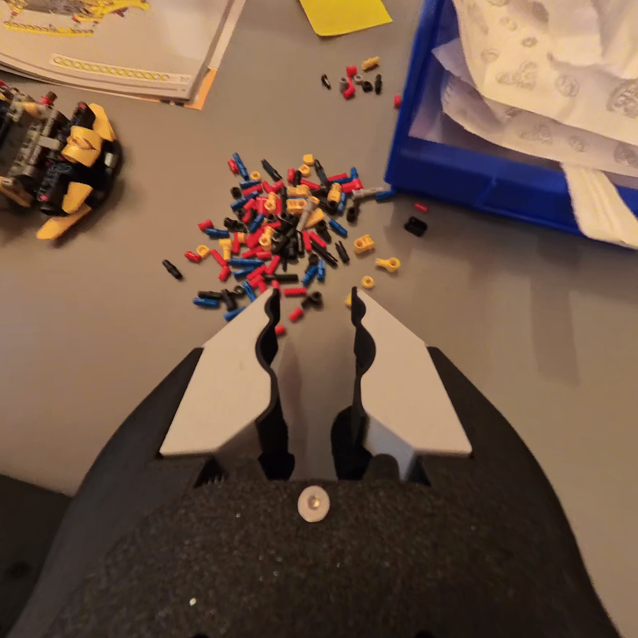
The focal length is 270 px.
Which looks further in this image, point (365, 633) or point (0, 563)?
point (0, 563)

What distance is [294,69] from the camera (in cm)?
24.4

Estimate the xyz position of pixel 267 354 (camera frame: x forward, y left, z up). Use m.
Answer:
(0.102, 0.020, -0.013)

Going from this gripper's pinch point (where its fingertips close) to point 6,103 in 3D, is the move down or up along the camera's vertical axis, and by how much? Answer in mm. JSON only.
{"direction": "up", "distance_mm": 141}

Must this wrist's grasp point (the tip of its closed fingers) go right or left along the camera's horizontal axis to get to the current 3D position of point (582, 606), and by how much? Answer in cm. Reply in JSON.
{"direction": "right", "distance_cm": 4.2}

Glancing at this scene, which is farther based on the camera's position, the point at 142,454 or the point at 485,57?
the point at 485,57

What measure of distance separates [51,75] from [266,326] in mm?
328

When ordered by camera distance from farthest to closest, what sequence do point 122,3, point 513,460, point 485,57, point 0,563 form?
point 122,3, point 485,57, point 0,563, point 513,460

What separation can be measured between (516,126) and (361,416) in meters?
0.204

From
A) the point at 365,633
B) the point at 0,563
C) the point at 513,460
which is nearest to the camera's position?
the point at 365,633

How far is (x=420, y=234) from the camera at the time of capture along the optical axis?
20.0 centimetres

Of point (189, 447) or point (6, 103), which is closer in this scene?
point (189, 447)

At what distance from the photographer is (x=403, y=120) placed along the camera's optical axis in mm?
145

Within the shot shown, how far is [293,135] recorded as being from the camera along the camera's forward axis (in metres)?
0.225

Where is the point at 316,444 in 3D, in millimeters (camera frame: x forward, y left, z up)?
(163, 2, -76)

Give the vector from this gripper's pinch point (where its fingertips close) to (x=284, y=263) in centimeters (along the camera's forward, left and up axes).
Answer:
(4.1, 2.4, 2.5)

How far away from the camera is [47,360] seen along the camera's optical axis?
174 millimetres

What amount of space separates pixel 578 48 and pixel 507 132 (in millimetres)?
42

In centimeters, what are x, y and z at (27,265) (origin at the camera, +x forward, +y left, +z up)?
(19.0, 20.7, 3.8)

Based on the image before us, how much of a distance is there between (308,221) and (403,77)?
0.574ft

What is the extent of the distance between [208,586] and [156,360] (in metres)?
0.162

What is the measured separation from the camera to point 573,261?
0.198 metres

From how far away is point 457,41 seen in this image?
154 mm

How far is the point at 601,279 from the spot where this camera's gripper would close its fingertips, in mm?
211

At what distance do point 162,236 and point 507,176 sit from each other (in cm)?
23.1

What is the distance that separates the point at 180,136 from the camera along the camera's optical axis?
223mm

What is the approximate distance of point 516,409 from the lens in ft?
0.559
